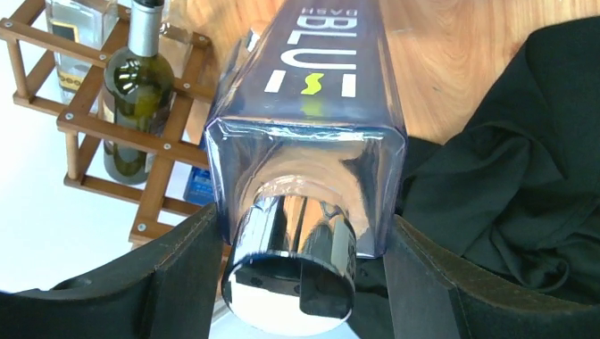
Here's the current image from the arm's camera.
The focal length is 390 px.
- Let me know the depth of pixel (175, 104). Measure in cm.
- ~48.9 centimetres.
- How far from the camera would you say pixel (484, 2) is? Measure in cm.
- ~30.1 centimetres.
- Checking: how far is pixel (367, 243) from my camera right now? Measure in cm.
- ~13.1 centimetres.
